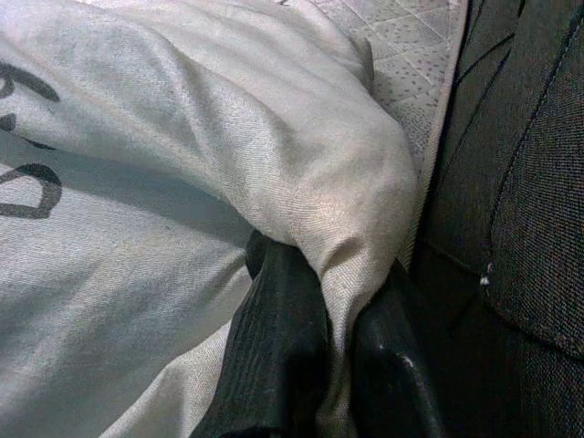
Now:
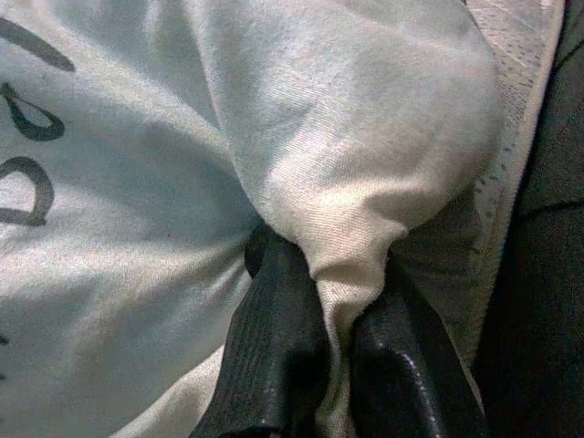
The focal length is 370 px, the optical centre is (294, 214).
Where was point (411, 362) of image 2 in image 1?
on the gripper
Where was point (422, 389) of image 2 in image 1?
on the gripper
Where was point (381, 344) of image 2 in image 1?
on the gripper
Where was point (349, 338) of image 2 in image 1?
on the gripper
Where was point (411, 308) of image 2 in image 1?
on the gripper
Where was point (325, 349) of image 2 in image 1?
on the gripper
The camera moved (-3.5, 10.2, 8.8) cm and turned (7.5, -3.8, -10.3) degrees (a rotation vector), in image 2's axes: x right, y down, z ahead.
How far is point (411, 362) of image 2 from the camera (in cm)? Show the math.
In image 1: it moves with the camera, so can't triangulate
Depth ≈ 5.6 cm
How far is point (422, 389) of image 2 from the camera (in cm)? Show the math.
In image 1: it moves with the camera, so can't triangulate
Depth ≈ 5.4 cm
